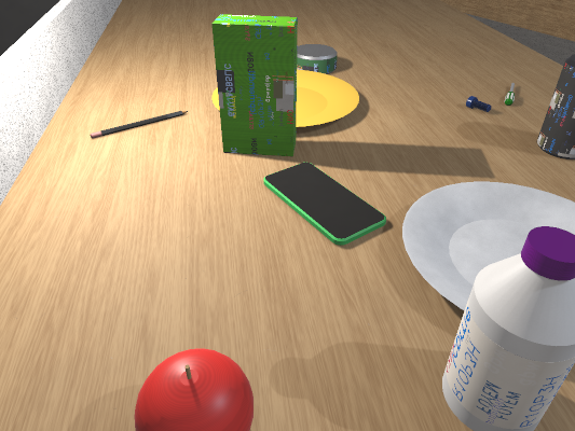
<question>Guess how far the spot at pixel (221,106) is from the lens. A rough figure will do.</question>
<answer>570 mm</answer>
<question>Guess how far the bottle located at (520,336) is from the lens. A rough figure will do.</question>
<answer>251 mm</answer>
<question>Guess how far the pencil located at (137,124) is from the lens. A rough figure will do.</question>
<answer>666 mm</answer>
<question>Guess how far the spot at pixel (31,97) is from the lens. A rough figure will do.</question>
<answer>623 mm</answer>
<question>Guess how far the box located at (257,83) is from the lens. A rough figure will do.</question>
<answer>547 mm</answer>
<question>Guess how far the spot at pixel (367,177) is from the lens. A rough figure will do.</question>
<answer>564 mm</answer>
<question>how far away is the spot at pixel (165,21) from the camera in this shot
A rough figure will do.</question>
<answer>1135 mm</answer>
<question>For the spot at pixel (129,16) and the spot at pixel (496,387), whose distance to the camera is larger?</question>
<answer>the spot at pixel (129,16)</answer>
